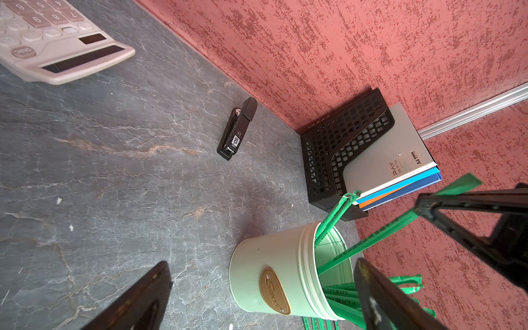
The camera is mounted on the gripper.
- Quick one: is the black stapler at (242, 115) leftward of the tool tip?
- Yes
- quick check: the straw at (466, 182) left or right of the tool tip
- Right, judging by the image.
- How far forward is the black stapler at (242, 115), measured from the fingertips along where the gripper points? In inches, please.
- About 13.2 inches.
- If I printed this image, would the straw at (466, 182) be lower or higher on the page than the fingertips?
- In the image, the straw at (466, 182) appears higher than the fingertips.
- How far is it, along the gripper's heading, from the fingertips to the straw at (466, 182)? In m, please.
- 0.073 meters along the approach axis.
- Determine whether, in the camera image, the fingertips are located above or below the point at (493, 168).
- The fingertips appear below the point at (493, 168) in the camera image.
